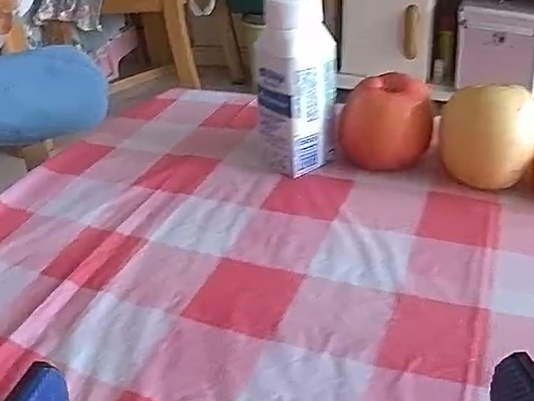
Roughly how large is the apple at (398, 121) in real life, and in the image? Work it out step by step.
True size ≈ 7.2 cm
Edge pixels: (337, 121), (433, 121)
Size in the image = 433 − 337 = 96 px
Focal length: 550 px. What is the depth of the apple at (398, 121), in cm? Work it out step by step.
Distance from the camera = focal length × true size ÷ size in the image = 550 × 7.2 ÷ 96 = 41.2 cm
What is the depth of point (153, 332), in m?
0.292
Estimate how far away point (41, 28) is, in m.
1.456
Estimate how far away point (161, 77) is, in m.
1.890
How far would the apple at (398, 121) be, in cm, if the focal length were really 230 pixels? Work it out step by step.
Distance from the camera = focal length × true size ÷ size in the image = 230 × 7.2 ÷ 96 = 17.2 cm
